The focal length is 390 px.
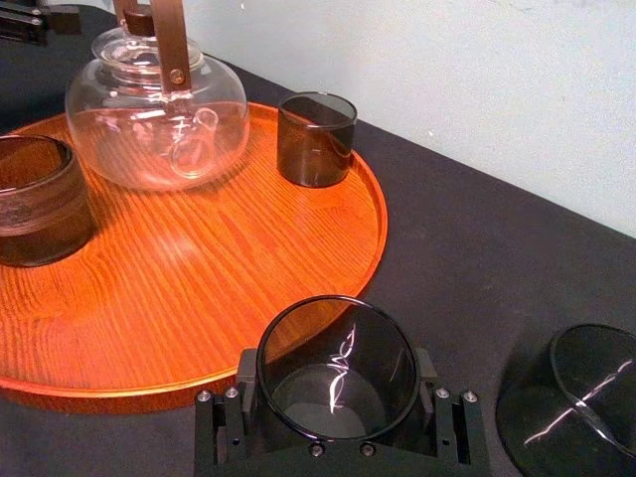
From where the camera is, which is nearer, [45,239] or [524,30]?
[45,239]

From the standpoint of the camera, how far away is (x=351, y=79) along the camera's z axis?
17.87 inches

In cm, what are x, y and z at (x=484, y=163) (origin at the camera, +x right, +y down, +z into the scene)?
(16.9, -8.4, 40.2)

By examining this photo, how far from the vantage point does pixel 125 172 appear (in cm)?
29.3

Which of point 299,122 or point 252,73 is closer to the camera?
point 299,122

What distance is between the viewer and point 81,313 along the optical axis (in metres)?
0.226

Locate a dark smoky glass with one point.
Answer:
(336, 343)

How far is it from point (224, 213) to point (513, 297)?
0.725 feet

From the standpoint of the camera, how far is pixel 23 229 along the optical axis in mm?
224

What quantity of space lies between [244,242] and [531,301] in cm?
20.5

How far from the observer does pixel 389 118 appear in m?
0.448

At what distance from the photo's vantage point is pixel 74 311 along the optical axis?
226 mm

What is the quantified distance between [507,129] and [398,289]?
0.706 feet

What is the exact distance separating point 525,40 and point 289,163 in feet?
0.740

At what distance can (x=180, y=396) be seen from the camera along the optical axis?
18.8cm

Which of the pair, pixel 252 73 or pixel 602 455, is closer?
pixel 602 455

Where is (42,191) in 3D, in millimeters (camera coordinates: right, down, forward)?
(-158, -30, 220)

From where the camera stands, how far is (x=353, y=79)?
1.480 ft
